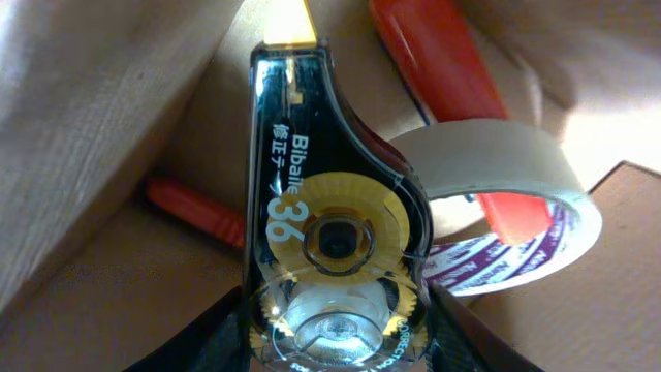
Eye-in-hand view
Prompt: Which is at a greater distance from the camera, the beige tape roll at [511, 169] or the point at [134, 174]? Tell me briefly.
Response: The point at [134, 174].

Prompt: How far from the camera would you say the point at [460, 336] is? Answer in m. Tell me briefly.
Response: Around 0.064 m.

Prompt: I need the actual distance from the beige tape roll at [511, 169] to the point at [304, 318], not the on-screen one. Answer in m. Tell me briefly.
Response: Estimated: 0.075 m.

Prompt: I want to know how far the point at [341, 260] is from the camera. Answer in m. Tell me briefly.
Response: It's about 0.077 m away.

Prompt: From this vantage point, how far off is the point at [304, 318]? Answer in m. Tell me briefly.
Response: The camera is 0.079 m from the point at [304, 318].

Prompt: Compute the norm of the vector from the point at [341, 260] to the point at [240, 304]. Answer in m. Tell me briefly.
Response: 0.028 m or so.

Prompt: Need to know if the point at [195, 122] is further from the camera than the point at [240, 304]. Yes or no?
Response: yes

